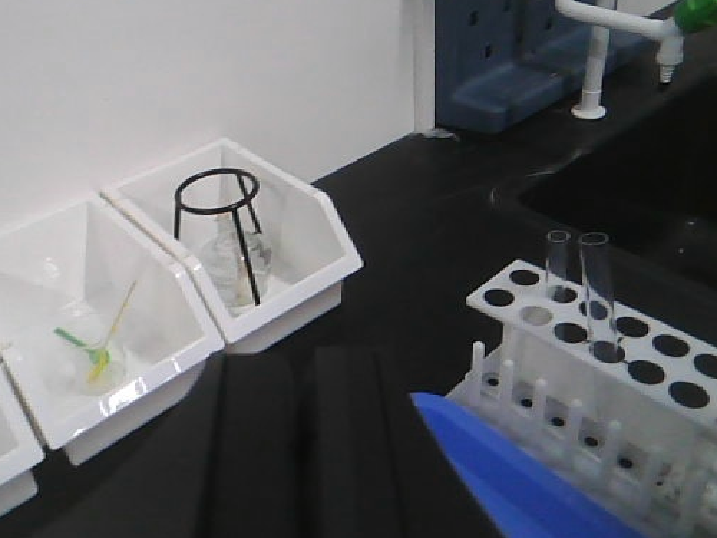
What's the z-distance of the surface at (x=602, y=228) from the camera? 93 cm or so.
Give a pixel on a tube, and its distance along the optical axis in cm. (x=598, y=297), 51 cm
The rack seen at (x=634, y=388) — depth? About 49 cm from the camera.
